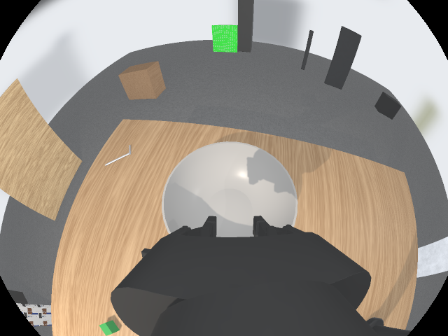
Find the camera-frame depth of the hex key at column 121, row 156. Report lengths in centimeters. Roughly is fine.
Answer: 32
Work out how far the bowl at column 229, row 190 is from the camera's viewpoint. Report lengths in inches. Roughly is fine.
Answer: 11
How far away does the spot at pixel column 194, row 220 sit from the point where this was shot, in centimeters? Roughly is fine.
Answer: 23
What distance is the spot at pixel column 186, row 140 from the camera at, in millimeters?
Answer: 338
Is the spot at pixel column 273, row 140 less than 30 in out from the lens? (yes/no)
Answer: Yes.
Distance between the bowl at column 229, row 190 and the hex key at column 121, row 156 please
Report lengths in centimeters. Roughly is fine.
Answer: 27
